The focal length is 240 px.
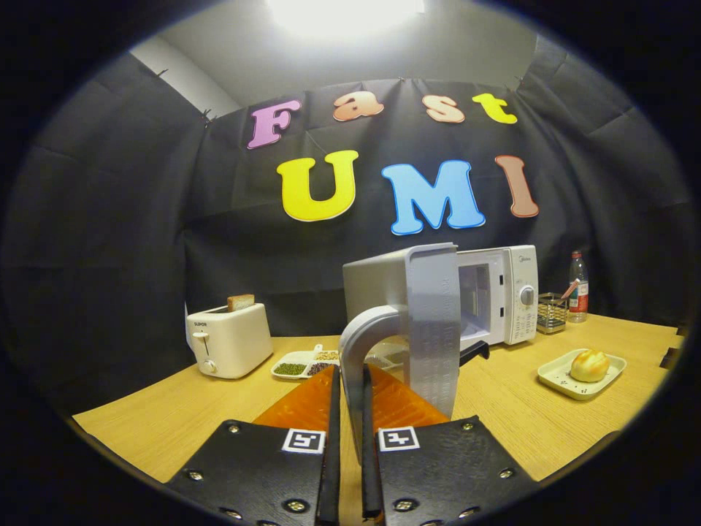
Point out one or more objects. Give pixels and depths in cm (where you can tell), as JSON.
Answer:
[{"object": "white toaster", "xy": [229, 340], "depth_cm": 42.1}, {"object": "round bread roll", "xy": [589, 364]}, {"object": "white microwave", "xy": [504, 296], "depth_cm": 41.6}, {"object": "wire holder", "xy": [552, 313]}, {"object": "pale square plate", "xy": [558, 380]}, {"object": "bottle", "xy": [580, 291]}]

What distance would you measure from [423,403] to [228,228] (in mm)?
924

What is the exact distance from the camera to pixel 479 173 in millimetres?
752

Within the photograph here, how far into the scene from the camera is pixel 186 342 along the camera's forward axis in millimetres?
728

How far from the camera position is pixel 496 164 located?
2.434 ft

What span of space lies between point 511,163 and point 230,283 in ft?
4.067

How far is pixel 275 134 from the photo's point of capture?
884mm

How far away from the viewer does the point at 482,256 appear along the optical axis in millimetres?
421

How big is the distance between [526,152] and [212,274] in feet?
4.717

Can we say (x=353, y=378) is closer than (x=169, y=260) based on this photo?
Yes

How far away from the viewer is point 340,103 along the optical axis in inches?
34.25

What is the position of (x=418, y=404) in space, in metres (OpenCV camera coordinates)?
(0.031, 0.073, 0.087)

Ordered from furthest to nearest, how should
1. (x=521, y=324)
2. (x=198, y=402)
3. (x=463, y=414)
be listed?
(x=521, y=324) > (x=198, y=402) > (x=463, y=414)

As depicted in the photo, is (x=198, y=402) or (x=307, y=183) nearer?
(x=198, y=402)

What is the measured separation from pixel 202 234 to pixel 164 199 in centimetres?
25.2

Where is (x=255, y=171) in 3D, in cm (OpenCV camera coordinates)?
(-38.8, -43.4, 86.0)

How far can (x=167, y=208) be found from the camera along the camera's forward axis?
73.1 centimetres

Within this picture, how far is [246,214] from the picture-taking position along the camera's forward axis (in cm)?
83.0
